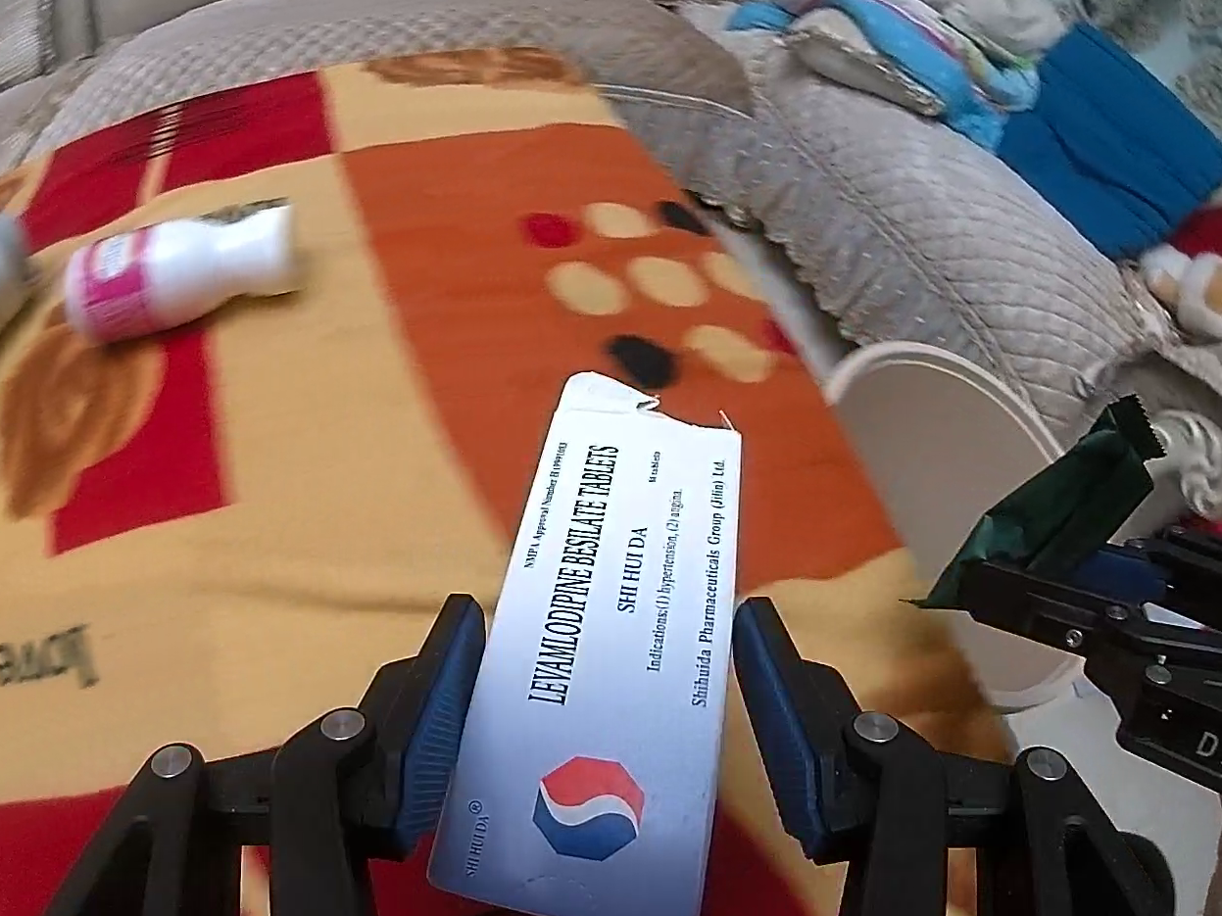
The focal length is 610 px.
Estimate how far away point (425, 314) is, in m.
0.242
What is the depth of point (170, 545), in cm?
17.0
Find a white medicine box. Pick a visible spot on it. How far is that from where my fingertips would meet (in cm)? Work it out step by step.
Where the fingertips would meet: at (607, 625), depth ≈ 13.1 cm
White medicine box: at (608, 661), depth ≈ 10.2 cm
Ahead = object depth − fingertip depth = 10.2 − 13.1 = -2.9 cm
Right of the fingertips ≈ 0.0 cm
Down from the fingertips ≈ -0.1 cm
Distance = √(ahead² + right² + down²) = √((-2.9)² + 0.0² + (-0.1)²) = 2.9 cm
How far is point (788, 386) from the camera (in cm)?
25.2
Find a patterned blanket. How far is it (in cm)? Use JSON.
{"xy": [274, 514], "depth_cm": 18.4}
